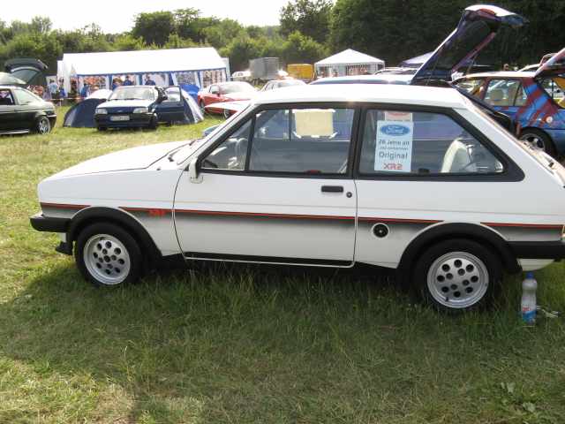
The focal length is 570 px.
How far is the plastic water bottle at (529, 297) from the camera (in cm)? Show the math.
Edge pixels: (529, 271), (528, 323)
Real size ≈ 35.8 cm
Size in the image = √((529 - 528)² + (323 - 271)²) = 52 px
Distance from the camera = focal length × real size / size in the image = 570 × 35.8 / 52 = 392.4 cm
